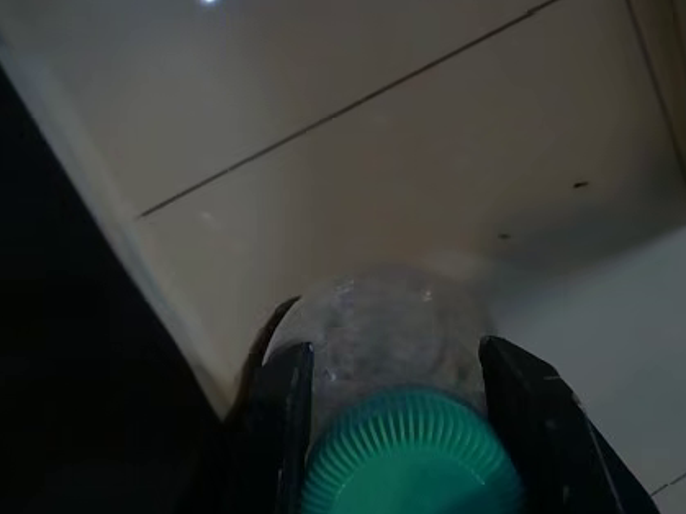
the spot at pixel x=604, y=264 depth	77.8 cm.
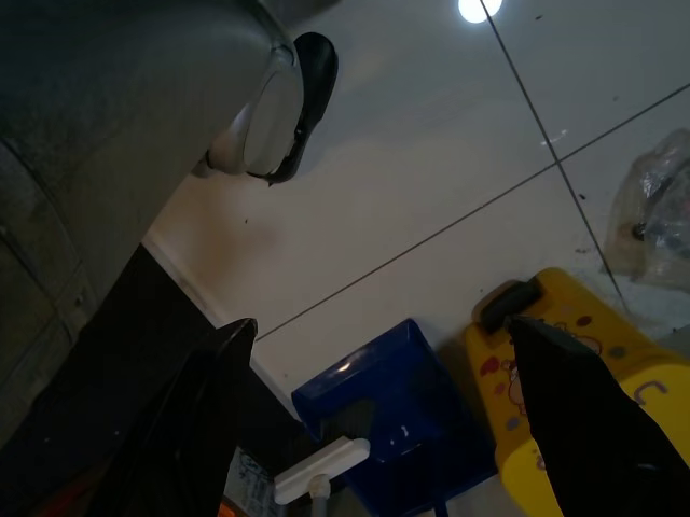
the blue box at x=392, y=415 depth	77.7 cm.
